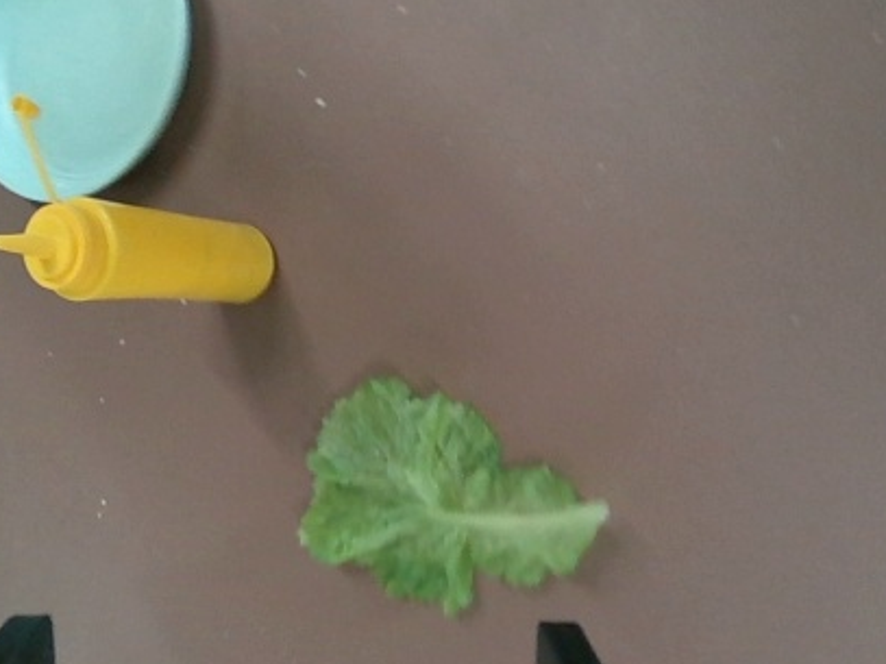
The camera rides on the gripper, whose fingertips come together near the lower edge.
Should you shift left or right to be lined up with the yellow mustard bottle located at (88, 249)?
left
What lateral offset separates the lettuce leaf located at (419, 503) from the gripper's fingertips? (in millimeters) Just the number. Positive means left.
-45
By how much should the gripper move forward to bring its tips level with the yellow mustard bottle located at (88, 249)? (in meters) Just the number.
0.215
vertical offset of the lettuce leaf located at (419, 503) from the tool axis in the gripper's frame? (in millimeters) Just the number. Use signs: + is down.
59
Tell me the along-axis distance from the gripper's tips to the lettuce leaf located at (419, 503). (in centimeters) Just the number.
26.6
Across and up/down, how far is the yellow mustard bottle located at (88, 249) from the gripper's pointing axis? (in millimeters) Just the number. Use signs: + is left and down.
[105, -73]
